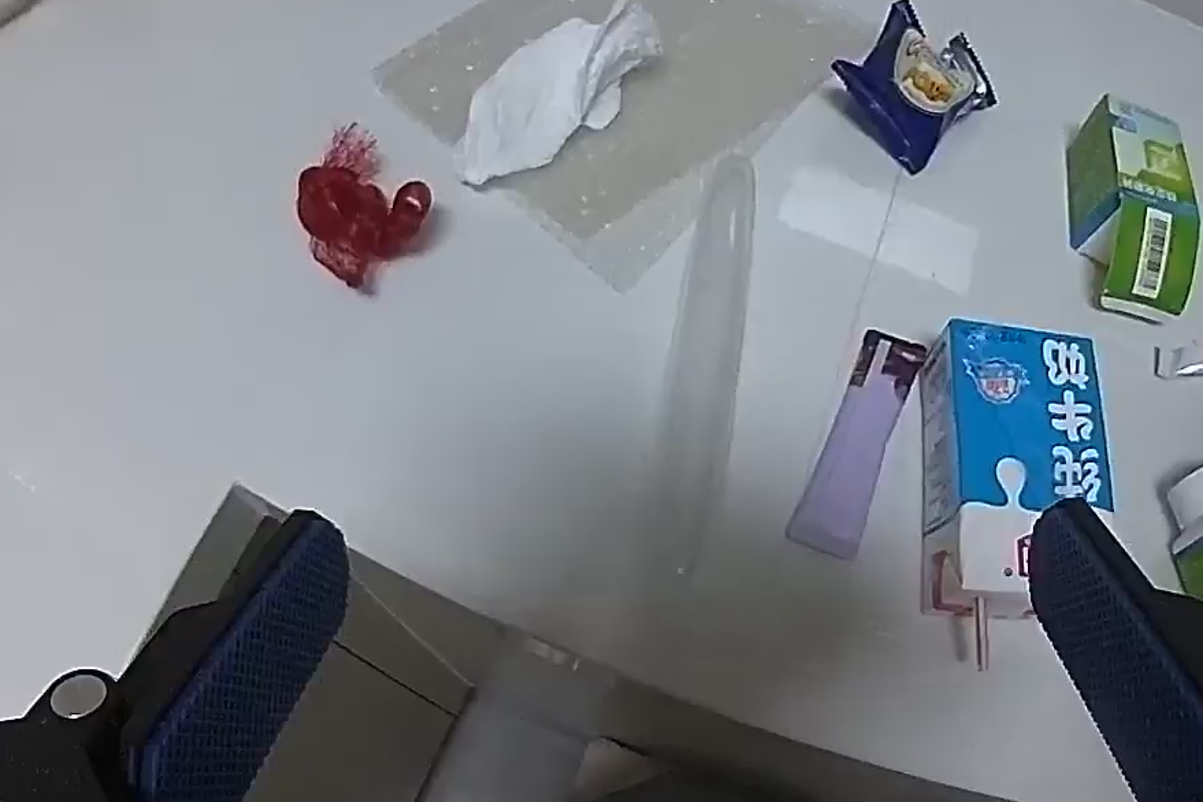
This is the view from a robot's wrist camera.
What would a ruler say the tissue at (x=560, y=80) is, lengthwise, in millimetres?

114 millimetres, roughly.

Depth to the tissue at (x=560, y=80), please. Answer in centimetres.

Somewhere near 38.8 centimetres.

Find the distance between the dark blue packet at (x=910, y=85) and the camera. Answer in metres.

Close to 0.395 metres.

